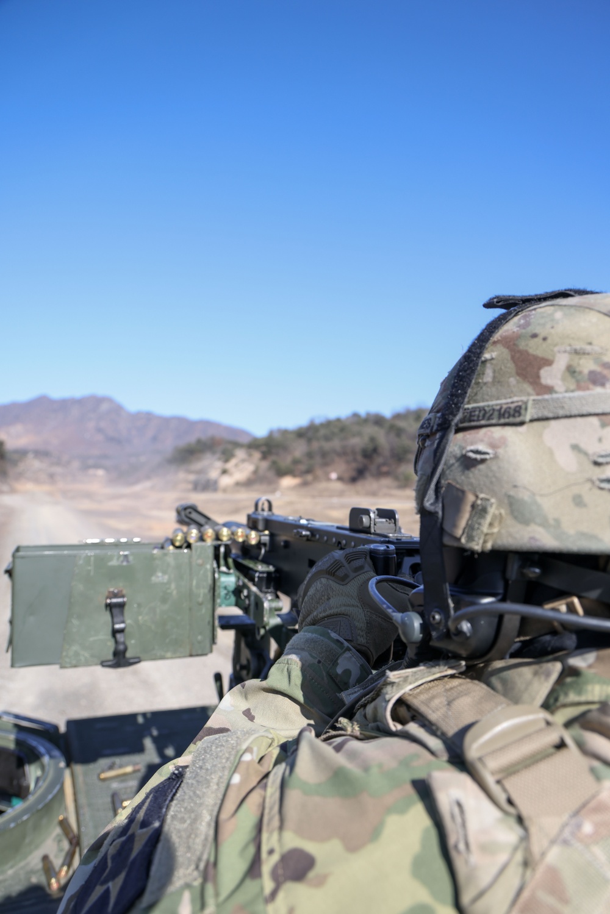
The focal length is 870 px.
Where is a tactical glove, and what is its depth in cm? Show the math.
Pixel: (350, 602)
Endpoints: (315, 565), (390, 644)
Size in the image = sqrt((390 - 315)^2 + (644 - 565)^2) = 109 px
Actual size ≈ 12.0 cm
Depth = focal length * actual size / size in the image = 870 * 12.0 / 109 = 95.8 cm
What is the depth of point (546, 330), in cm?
74.6
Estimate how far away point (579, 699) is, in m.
0.659
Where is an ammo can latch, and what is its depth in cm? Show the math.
Pixel: (118, 629)
Endpoints: (115, 588), (121, 666)
Size in the image = sqrt((121 - 115)^2 + (666 - 588)^2) = 78 px
Actual size ≈ 12.8 cm
Depth = focal length * actual size / size in the image = 870 * 12.8 / 78 = 142.8 cm
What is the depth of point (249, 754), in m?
0.713
